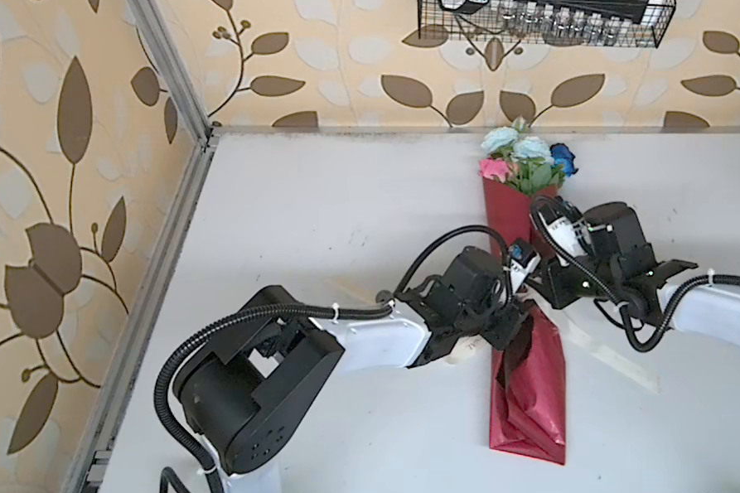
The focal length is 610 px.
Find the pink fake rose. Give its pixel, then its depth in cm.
(494, 169), 109.2 cm
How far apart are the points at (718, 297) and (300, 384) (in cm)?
40.5
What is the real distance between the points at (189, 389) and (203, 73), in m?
0.825
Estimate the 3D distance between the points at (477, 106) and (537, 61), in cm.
15.7
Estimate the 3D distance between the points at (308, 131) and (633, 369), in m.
0.766
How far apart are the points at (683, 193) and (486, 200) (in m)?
0.372
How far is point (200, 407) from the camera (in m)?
0.491
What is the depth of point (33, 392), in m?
0.795
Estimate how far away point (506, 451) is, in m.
0.814
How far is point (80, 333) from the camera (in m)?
0.883
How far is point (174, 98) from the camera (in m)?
1.183
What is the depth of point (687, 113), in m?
1.241
